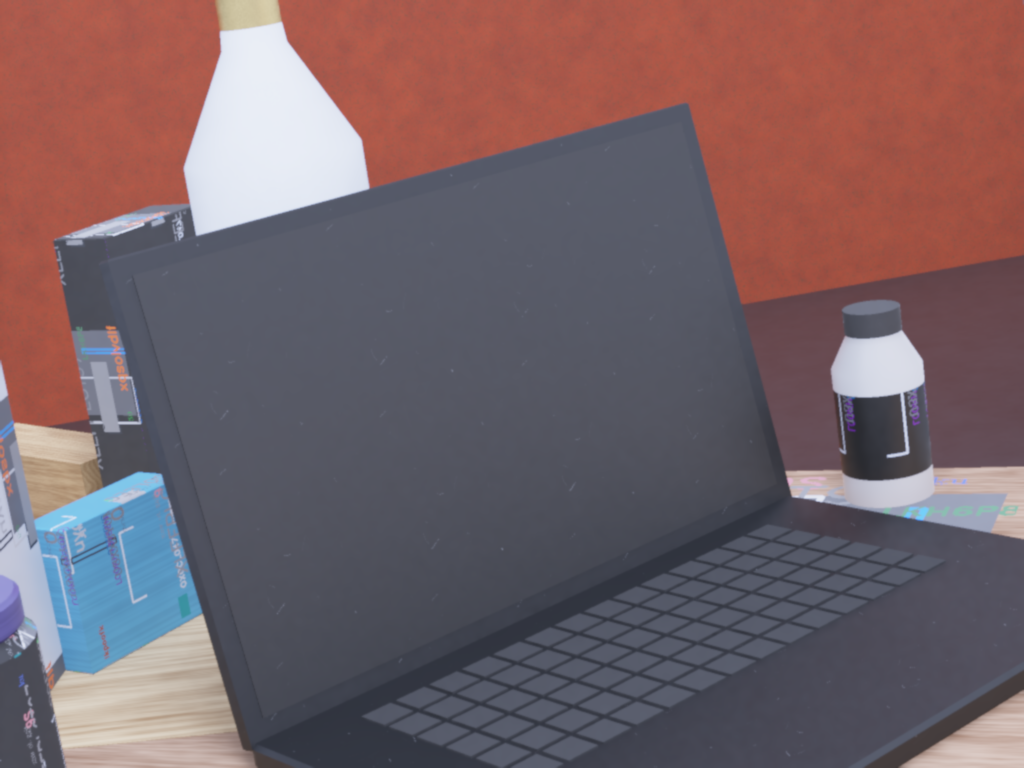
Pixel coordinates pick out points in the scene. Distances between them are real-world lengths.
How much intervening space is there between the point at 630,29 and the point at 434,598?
3.716 metres

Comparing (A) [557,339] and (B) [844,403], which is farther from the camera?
(B) [844,403]

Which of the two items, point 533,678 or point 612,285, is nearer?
point 533,678

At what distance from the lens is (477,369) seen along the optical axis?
3.167ft

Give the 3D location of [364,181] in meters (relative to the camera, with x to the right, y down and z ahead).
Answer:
(-0.072, -0.099, 1.010)

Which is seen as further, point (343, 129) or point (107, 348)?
point (107, 348)

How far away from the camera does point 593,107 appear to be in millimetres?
4565

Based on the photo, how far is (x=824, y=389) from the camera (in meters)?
3.948

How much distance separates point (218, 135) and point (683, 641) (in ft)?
1.068

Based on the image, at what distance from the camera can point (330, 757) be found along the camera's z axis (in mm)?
850

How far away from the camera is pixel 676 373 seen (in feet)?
3.425

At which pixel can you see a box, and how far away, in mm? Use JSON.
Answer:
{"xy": [115, 572], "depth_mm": 1021}

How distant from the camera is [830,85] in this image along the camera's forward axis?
463.4 cm

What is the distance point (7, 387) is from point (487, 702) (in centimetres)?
379.8

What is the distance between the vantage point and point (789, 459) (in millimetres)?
3559

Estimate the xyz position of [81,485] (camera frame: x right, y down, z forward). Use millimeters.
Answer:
(-257, 61, 1231)

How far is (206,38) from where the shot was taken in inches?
173.39

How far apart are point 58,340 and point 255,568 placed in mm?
3734
